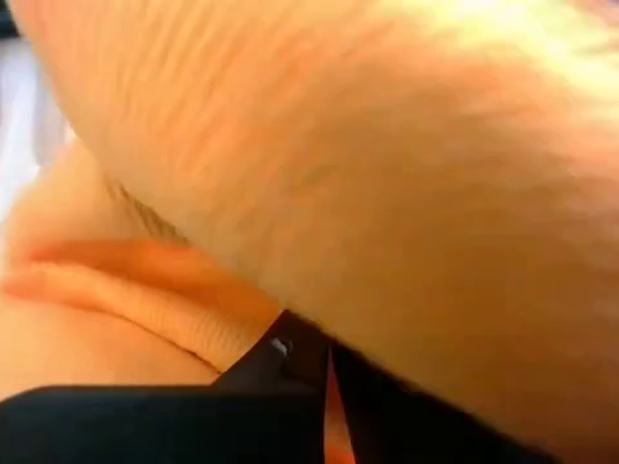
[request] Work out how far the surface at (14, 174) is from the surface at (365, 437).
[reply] Roughly 32.6 cm.
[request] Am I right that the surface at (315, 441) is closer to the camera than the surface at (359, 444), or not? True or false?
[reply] True.
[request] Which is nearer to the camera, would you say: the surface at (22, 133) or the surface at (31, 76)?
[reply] The surface at (22, 133).
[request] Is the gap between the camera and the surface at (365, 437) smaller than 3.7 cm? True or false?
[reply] False.
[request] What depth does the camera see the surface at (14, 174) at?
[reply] Roughly 29.8 cm.
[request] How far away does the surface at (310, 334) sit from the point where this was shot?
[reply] Roughly 7.3 cm.
